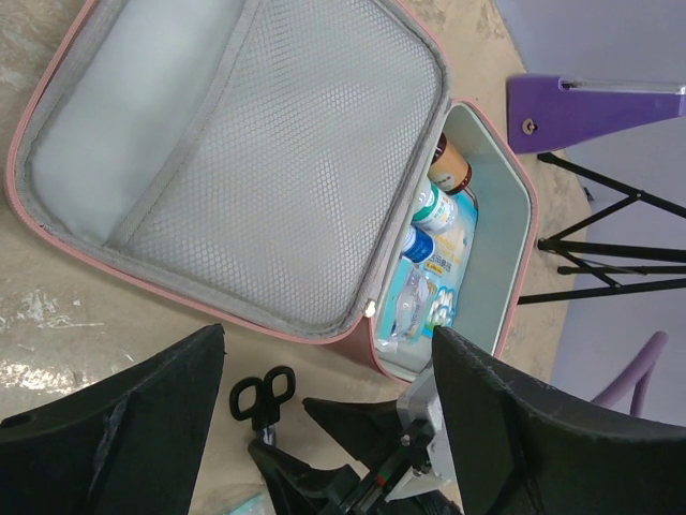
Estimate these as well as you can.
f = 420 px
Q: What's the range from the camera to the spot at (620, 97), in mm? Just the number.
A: 510
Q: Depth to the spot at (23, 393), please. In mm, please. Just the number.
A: 231
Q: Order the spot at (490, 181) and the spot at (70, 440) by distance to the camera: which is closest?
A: spot at (70, 440)
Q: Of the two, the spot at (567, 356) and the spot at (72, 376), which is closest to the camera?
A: spot at (72, 376)
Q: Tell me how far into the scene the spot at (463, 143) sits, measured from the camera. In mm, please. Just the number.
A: 423
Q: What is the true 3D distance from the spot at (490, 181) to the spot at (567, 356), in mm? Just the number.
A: 559
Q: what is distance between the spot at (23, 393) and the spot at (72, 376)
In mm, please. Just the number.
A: 24
